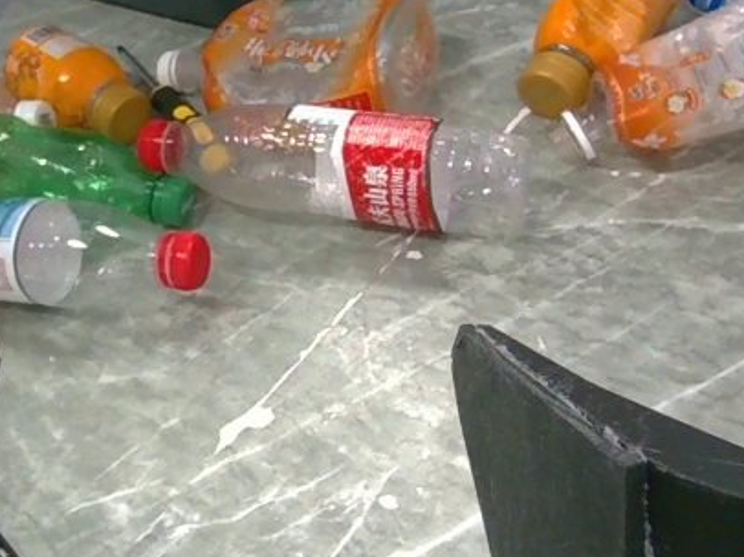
In the wrist camera image, does the red cap at pixel (184, 255) need to be moved right or left to be at the red label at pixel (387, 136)?
Right
Which direction, right or left, would a robot push the red label to get it to the green bottle?
Left
Is the red label more than 3cm wide? Return a boolean.
True
Which way does the red cap at pixel (184, 255) have to go in the picture to reach the green bottle? Up or down?
Up
Judging by the image, which way, down or up, should the red label go to reach the red cap at pixel (184, 255)?
Down
